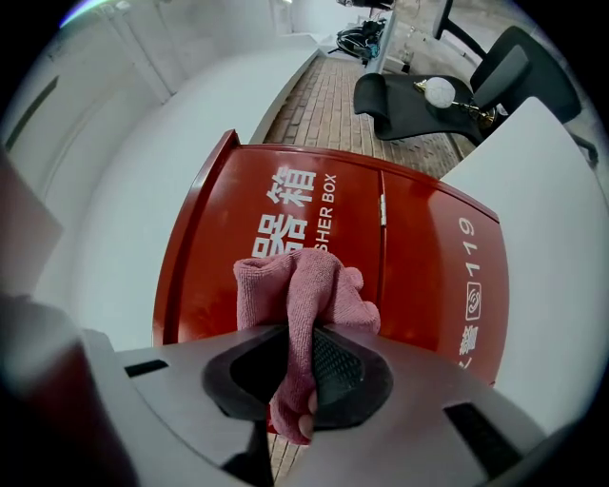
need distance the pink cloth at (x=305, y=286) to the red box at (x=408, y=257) 10.6 cm
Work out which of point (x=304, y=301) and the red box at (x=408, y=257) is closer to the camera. point (x=304, y=301)
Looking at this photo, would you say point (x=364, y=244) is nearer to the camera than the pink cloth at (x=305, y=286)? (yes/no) no
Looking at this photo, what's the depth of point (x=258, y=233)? 12.5 cm
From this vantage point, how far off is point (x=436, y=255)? 12.3 cm
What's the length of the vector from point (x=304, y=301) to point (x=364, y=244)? 7.5 cm
